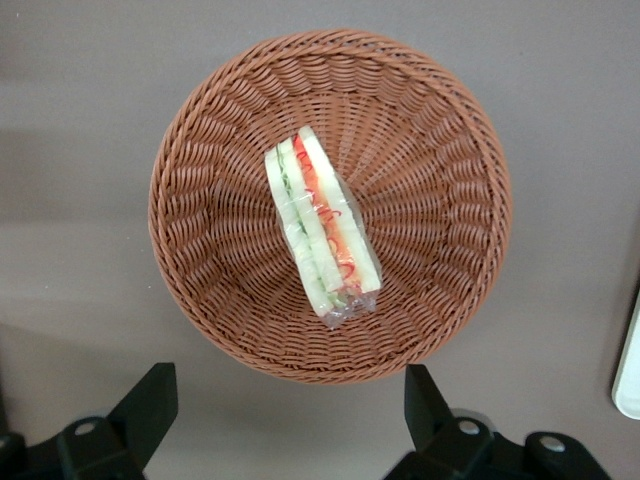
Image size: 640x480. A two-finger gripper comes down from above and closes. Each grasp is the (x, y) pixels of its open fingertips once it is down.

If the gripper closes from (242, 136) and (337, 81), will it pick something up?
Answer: No

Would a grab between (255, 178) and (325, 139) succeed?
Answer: No

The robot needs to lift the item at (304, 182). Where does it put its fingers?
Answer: [[292, 275], [372, 228]]

